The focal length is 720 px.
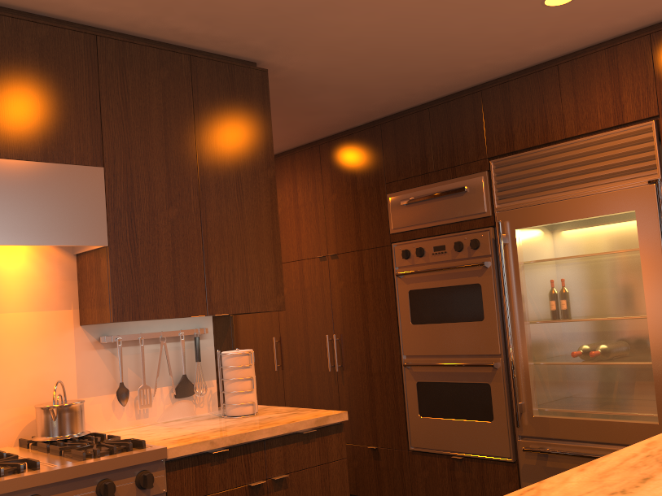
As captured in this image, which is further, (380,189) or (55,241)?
(380,189)

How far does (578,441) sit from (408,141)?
6.60 ft

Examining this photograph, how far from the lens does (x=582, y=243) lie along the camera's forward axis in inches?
146

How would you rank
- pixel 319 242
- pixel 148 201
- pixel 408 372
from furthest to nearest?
pixel 319 242 → pixel 408 372 → pixel 148 201

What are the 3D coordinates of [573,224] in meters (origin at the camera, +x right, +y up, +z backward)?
(1.24, 0.12, -3.73)

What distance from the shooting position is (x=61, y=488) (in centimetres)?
226

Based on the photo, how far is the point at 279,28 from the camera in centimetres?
314

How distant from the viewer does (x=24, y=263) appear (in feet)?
9.55

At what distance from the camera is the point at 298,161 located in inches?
209

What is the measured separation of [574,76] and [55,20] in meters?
2.49

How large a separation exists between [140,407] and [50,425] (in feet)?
1.63

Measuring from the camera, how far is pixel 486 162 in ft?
13.5

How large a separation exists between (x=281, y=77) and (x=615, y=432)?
2450 mm

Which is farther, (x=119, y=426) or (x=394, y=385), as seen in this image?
(x=394, y=385)

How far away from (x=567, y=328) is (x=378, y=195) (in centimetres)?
154

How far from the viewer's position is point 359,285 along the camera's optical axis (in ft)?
15.9

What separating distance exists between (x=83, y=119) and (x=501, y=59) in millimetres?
2156

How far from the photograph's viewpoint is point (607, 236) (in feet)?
11.8

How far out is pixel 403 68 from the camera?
3814 millimetres

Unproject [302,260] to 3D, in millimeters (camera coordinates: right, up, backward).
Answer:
(-209, -92, -5268)

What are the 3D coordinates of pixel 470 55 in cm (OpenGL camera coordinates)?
(71, 98, -370)

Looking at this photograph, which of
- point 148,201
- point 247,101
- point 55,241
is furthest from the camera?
point 247,101

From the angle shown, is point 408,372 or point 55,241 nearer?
point 55,241
